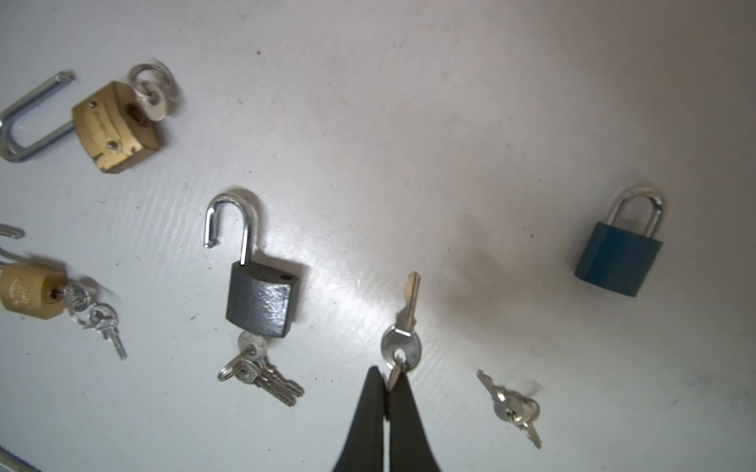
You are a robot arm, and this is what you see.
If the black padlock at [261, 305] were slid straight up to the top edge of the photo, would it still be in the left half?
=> yes
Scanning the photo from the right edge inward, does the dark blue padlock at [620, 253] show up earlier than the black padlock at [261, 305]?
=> yes
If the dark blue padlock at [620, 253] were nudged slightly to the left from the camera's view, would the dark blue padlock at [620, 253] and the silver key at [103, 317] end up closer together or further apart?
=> closer together
